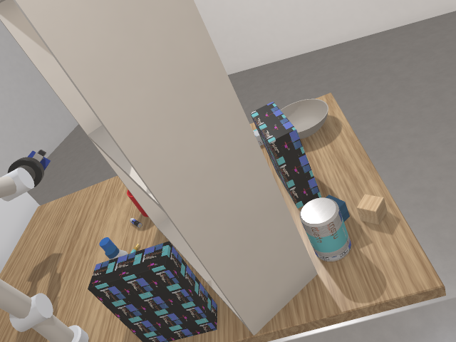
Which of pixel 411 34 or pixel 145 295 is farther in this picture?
pixel 411 34

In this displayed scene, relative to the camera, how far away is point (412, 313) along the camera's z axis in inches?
56.82

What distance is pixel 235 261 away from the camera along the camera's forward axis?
617 millimetres

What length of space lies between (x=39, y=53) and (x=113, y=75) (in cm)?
44.5

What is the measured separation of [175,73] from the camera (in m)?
0.466

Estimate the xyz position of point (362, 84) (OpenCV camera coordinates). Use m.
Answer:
(0.980, -0.632, 2.812)

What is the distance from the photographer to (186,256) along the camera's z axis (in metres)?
0.907

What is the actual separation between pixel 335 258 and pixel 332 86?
2.443 meters

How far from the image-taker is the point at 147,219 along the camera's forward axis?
43.96 inches

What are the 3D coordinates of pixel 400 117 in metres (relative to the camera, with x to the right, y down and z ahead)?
(1.051, -0.323, 2.343)

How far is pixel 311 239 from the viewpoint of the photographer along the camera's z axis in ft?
2.413

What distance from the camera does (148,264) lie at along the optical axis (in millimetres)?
646

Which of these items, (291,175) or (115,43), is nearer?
(115,43)

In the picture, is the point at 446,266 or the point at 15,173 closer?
the point at 15,173

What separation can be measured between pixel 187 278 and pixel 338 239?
28.7 cm

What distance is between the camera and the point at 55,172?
3.931 meters

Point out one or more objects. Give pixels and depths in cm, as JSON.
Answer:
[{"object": "bowl", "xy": [306, 115], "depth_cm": 116.9}, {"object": "box", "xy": [286, 153], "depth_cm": 81.5}]

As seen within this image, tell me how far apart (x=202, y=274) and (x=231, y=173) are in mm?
365
